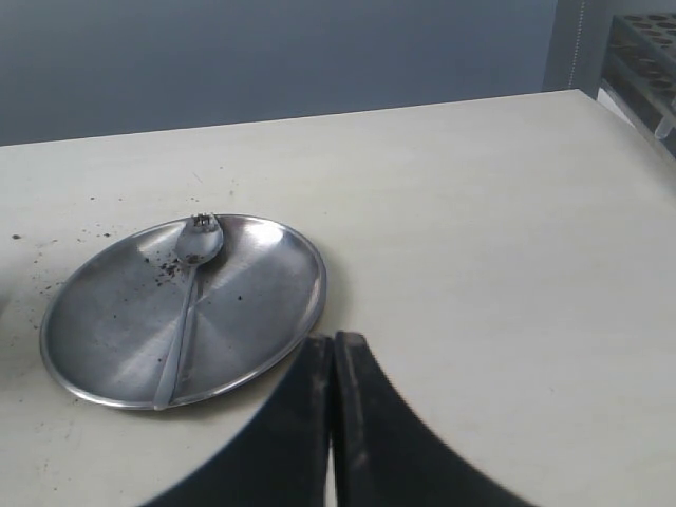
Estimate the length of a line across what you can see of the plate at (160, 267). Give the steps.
True size: about 20.2 cm
Opposite edges: (42, 359), (323, 265)
Size in pixels = sqrt((323 - 42)^2 + (359 - 265)^2) = 296 px
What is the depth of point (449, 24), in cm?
81.9
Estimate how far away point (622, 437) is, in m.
0.29
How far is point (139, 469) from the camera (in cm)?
29.7
